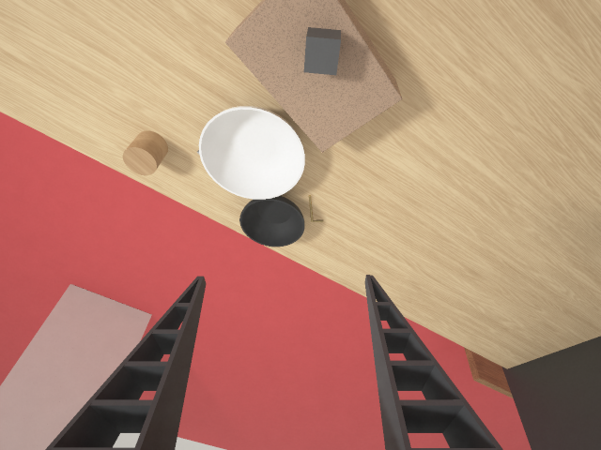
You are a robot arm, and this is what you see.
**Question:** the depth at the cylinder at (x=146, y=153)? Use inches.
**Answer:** Close to 19.9in.

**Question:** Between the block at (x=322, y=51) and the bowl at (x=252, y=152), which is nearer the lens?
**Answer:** The block is the nearer one.

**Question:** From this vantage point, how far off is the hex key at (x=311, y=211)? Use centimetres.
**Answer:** 61.9cm or so.

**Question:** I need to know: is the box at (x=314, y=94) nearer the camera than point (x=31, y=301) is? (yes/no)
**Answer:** yes

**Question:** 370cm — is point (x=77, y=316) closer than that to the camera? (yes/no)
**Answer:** yes

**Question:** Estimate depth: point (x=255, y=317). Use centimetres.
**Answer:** Roughly 222.5cm from the viewpoint.

